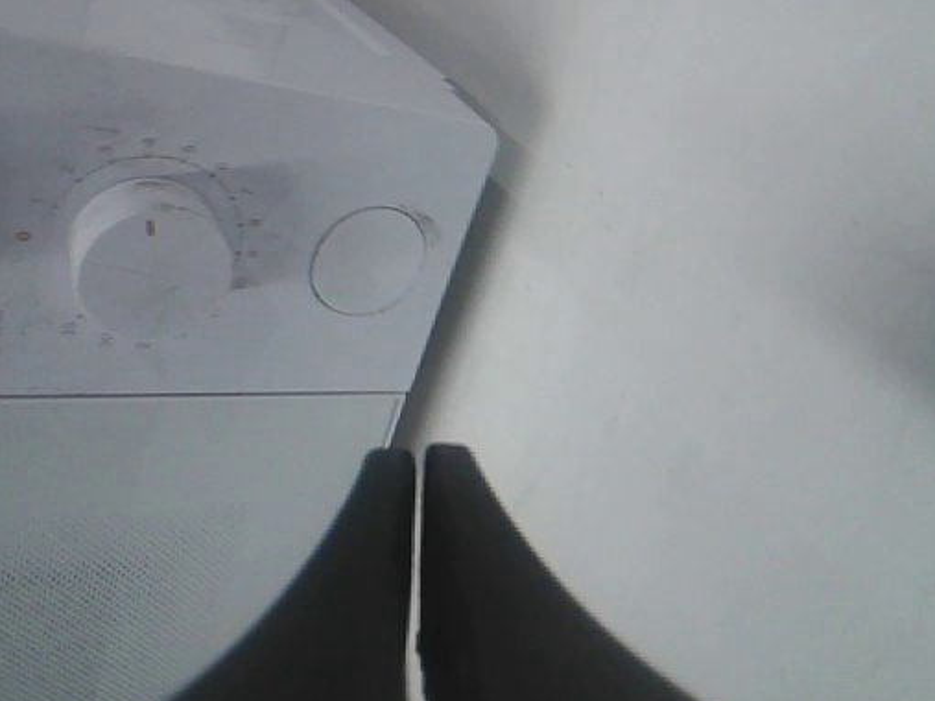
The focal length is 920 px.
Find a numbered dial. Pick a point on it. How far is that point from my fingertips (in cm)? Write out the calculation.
Where the fingertips would meet: pixel (413, 513), depth ≈ 12.0 cm
Numbered dial: pixel (150, 253), depth ≈ 21.6 cm
Forward = object depth - fingertip depth = 21.6 - 12.0 = 9.6 cm
Right of the fingertips ≈ -6.1 cm
Down from the fingertips ≈ -3.6 cm
Total distance = sqrt(forward^2 + right^2 + down^2) = sqrt(9.6^2 + (-6.1)^2 + (-3.6)^2) = 11.9 cm
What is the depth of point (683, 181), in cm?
21.8
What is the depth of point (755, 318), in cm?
19.5
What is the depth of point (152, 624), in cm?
29.6
